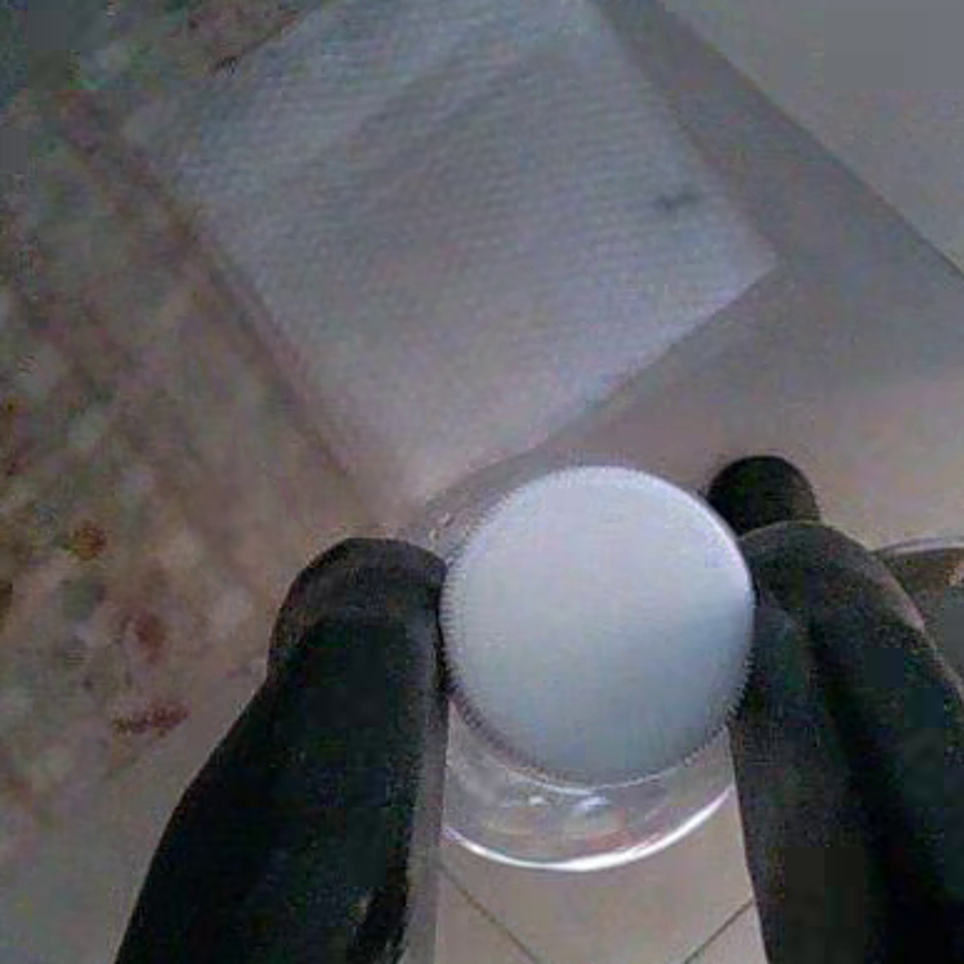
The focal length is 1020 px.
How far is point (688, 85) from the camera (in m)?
0.592
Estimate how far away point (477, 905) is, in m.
0.645
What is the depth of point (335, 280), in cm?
63.2
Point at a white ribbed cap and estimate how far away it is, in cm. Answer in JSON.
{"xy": [596, 591], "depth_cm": 8.7}
